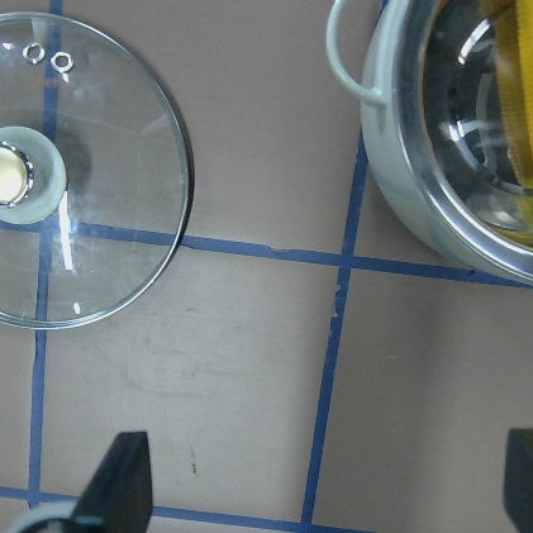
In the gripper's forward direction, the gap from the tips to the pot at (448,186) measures 18 centimeters.
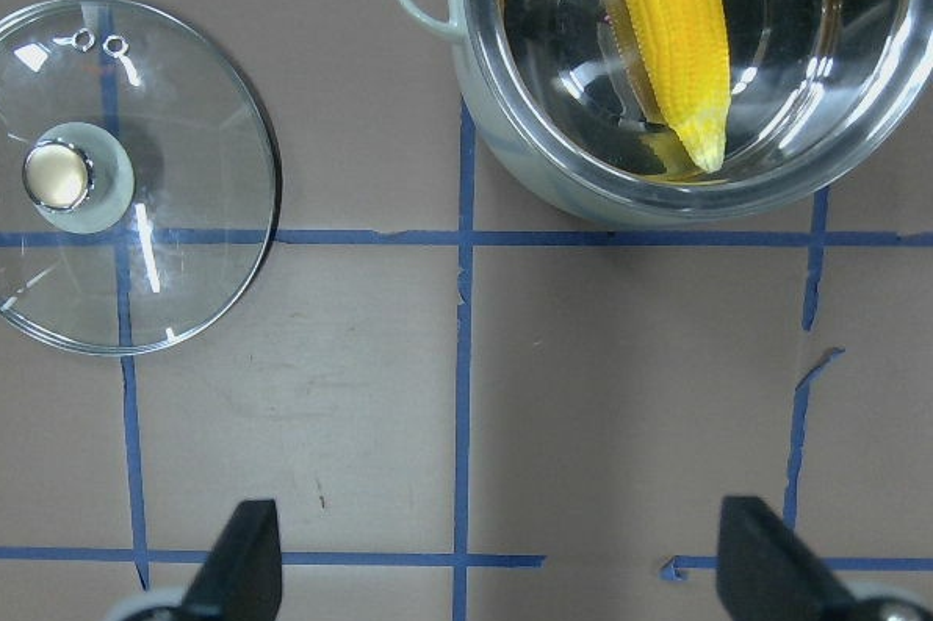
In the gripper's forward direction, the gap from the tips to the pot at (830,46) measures 29 centimeters.
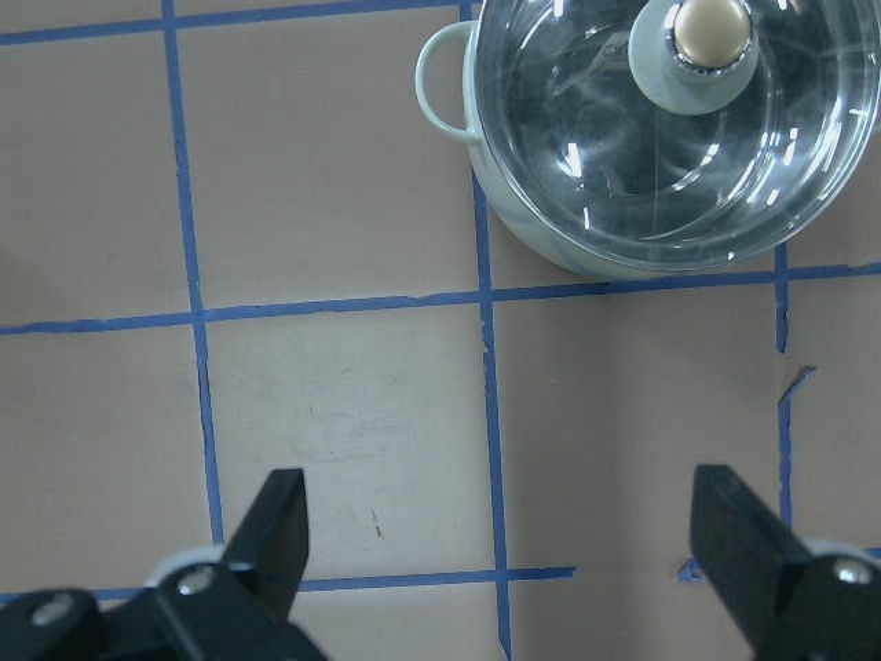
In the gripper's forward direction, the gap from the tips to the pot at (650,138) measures 32 centimeters.
